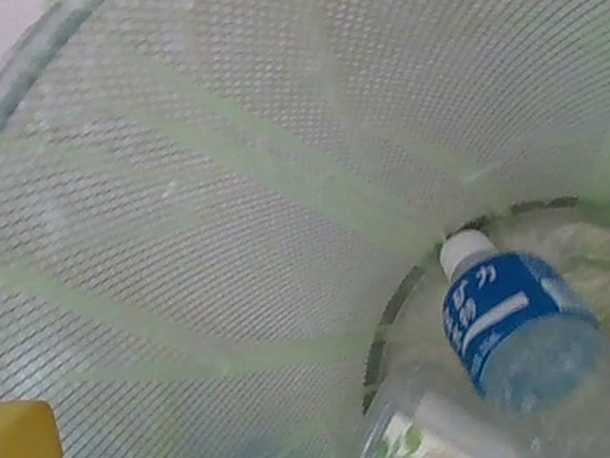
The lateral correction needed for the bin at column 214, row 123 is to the left.
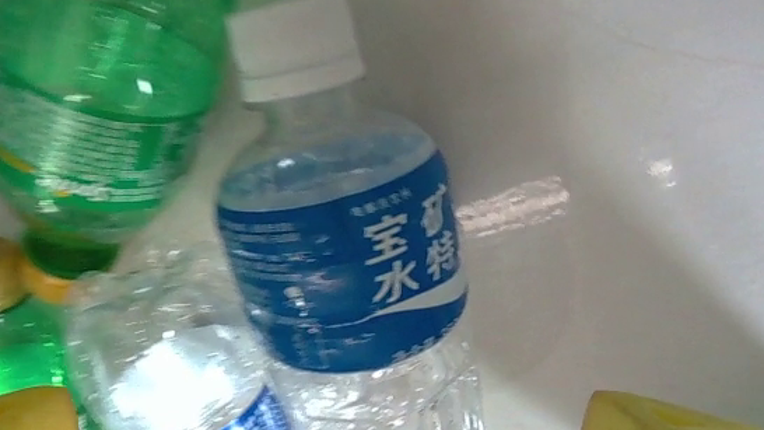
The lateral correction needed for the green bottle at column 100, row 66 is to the left.
